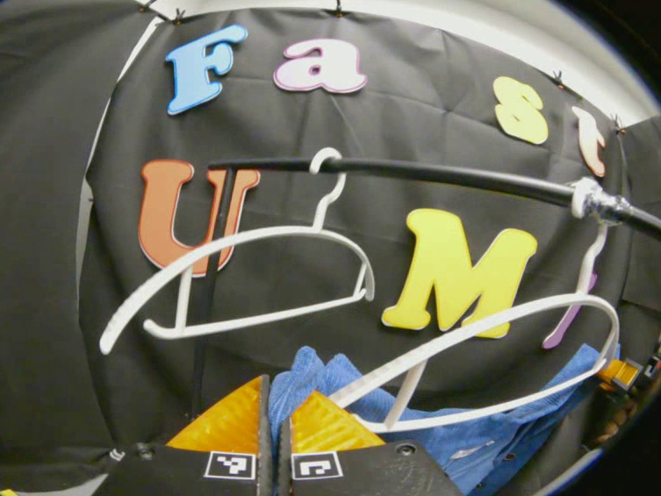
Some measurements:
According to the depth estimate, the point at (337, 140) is 22.6in from the camera.
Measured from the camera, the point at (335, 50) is 21.5in away.
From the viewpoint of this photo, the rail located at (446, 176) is 7.6in away.
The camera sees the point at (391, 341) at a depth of 21.9in.
